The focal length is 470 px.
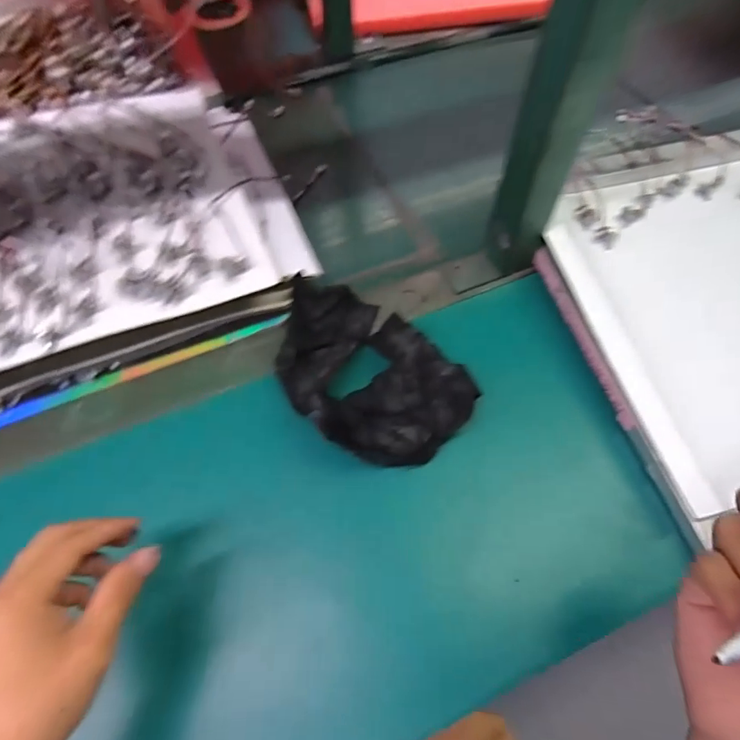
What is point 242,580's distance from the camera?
1.289 ft

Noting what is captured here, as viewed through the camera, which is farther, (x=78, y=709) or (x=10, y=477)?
(x=10, y=477)

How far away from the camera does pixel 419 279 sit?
496 mm

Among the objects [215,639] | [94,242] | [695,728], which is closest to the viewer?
[695,728]

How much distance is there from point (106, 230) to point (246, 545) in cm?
30.0

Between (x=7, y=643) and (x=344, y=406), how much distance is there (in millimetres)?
241

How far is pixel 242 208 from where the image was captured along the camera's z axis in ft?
1.478

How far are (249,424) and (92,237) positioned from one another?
21.2 cm

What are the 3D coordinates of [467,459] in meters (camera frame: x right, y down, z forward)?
(0.090, 0.083, 0.435)

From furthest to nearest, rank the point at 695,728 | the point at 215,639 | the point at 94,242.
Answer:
the point at 94,242
the point at 215,639
the point at 695,728

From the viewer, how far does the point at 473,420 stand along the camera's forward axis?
1.435 feet

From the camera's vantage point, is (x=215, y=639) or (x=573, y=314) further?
(x=573, y=314)

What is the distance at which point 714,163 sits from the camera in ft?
1.742

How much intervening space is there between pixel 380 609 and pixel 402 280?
0.313 m

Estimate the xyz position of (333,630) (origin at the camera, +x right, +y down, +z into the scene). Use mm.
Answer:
(-30, 218, 396)

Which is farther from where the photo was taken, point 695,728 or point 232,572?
point 232,572

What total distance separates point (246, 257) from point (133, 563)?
25.3 centimetres

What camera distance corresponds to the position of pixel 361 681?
1.258 feet

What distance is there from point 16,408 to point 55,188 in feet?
0.704

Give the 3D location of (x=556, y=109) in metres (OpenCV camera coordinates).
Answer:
(0.134, -0.187, 0.340)

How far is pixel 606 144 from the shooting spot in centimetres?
62.2

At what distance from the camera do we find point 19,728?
0.716ft

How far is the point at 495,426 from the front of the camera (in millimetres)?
431
